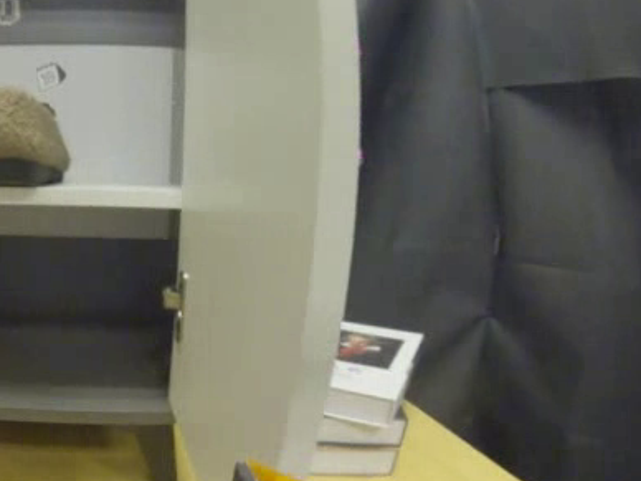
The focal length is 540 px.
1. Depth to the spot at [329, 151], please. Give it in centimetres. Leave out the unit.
17.6
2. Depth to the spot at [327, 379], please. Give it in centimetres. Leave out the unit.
19.2
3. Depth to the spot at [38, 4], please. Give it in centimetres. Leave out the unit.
55.9
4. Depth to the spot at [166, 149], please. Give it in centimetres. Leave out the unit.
65.3
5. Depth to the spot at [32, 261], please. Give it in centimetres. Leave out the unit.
58.2
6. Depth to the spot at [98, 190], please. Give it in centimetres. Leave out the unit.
36.9
